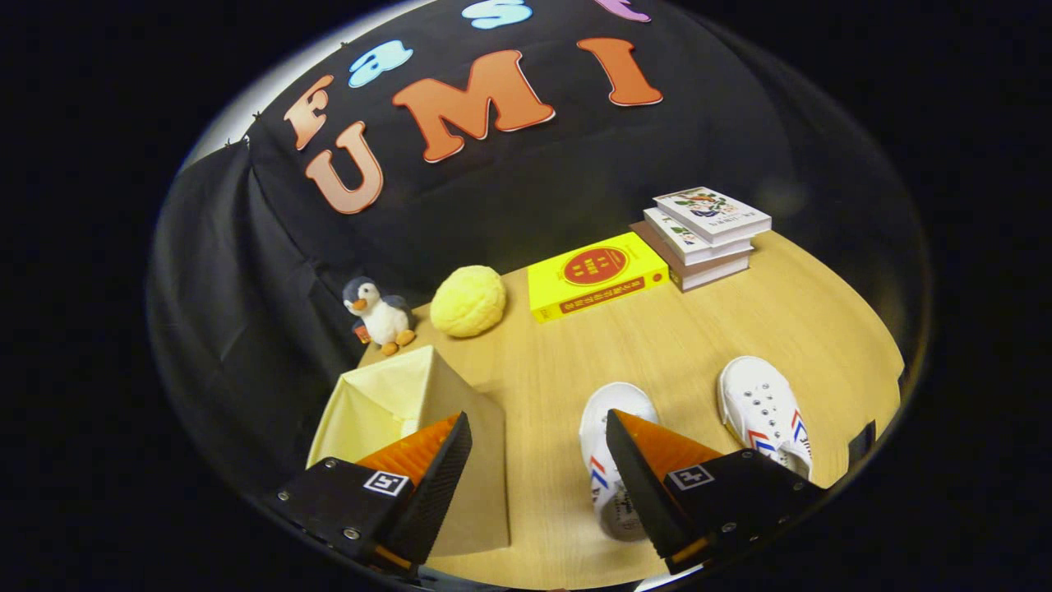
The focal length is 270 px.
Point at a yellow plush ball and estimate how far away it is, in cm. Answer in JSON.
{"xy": [469, 301], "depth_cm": 51.0}
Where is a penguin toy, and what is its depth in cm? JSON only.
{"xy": [381, 311], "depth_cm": 60.6}
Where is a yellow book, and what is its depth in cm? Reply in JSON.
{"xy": [615, 268], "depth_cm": 51.2}
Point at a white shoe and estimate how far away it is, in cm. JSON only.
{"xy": [619, 395], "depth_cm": 27.7}
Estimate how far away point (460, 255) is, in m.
0.818
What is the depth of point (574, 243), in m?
0.767
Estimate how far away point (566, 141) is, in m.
0.574
